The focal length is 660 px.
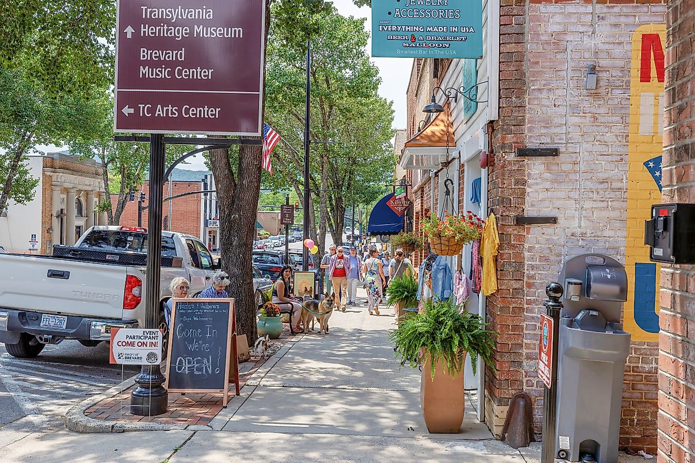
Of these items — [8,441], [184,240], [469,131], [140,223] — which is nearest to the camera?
[8,441]

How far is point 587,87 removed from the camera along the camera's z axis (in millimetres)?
6273

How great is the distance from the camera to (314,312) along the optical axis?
45.1 feet

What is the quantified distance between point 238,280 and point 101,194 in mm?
44810

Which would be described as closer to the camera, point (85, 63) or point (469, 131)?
point (469, 131)

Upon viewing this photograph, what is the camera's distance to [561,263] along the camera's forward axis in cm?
628

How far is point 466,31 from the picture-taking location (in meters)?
6.65

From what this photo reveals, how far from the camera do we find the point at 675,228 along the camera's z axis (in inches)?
106

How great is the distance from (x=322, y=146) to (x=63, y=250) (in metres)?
20.1

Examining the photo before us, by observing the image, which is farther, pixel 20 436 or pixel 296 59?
pixel 296 59

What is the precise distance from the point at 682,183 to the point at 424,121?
31.5ft

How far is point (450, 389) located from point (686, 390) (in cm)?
395

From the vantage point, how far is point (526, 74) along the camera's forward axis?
20.6 ft

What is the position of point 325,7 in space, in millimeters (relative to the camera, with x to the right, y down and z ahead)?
(-433, -4453, 13164)

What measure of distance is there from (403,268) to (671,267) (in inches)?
536

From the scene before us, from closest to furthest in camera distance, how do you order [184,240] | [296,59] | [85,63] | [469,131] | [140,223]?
[469,131] → [184,240] → [85,63] → [296,59] → [140,223]

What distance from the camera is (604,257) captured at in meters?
5.97

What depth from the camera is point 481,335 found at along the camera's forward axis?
6539mm

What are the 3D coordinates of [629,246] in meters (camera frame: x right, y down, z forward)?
(2.65, 0.14, 6.24)

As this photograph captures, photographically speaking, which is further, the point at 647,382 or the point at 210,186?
the point at 210,186

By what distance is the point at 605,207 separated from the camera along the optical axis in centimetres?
628

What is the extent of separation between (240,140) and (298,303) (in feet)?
22.9

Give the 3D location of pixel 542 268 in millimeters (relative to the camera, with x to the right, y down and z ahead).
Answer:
(1847, 351, 6285)
